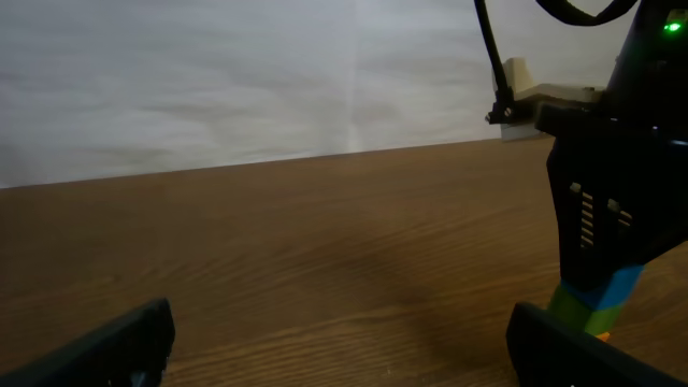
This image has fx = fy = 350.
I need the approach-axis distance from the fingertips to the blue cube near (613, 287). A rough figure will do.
Counting only the direction the gripper points, the blue cube near (613, 287) is ahead of the jaw tips by 9 cm.
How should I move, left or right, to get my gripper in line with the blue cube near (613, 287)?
Horizontally, the blue cube near (613, 287) is offset from the gripper to the right.
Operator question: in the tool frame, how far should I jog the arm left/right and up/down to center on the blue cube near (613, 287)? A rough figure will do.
To line the gripper up with the blue cube near (613, 287) in its own frame, it should move 15 cm right and 6 cm down.
